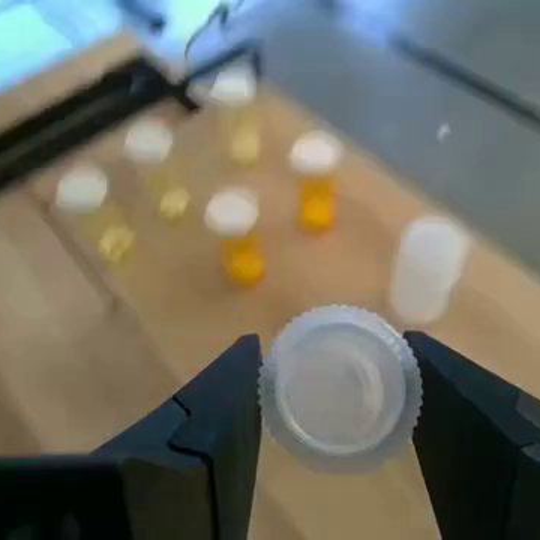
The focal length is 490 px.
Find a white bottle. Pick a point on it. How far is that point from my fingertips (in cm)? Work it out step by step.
Where the fingertips would meet: at (337, 353), depth ≈ 10.9 cm
White bottle: at (339, 381), depth ≈ 9.1 cm
Forward = object depth − fingertip depth = 9.1 − 10.9 = -1.8 cm
Right of the fingertips ≈ -0.1 cm
Down from the fingertips ≈ 0.2 cm
Total distance = √(forward² + right² + down²) = √((-1.8)² + (-0.1)² + 0.2²) = 1.8 cm
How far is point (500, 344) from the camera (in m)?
0.27
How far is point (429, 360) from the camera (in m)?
0.09
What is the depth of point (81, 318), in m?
0.47
